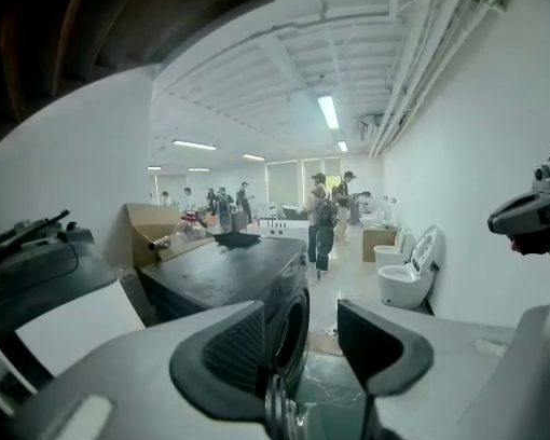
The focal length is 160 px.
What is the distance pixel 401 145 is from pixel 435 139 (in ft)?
5.031

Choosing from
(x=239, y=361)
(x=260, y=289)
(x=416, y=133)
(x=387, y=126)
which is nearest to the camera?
(x=239, y=361)

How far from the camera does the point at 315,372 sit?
79.4cm

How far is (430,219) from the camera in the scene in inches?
58.69

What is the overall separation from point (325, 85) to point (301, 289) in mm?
2460

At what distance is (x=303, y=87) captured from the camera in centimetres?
167.0

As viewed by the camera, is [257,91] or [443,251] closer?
[443,251]

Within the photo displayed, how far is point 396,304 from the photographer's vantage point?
1.471 m

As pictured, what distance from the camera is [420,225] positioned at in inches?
71.34

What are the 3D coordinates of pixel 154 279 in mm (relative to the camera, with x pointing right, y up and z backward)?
(-446, -214, -524)

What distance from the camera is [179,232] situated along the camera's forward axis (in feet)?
3.589

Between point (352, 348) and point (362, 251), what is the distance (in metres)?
3.117

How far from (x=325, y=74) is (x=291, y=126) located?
1764 mm

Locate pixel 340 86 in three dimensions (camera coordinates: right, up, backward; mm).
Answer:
(822, 1842, -1743)

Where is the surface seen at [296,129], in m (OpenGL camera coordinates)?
(0.438, 2.091, -3.470)

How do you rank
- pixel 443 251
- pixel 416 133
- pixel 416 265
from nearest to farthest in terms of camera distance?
pixel 443 251
pixel 416 265
pixel 416 133

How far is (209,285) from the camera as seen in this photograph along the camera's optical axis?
0.489 metres

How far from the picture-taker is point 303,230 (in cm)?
325.0

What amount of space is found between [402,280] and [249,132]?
3947 mm

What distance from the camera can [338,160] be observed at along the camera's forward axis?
178.59 inches

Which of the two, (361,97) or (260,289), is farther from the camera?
(361,97)

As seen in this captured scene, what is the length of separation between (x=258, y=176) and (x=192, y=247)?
4508 mm

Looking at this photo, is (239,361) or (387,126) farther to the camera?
(387,126)
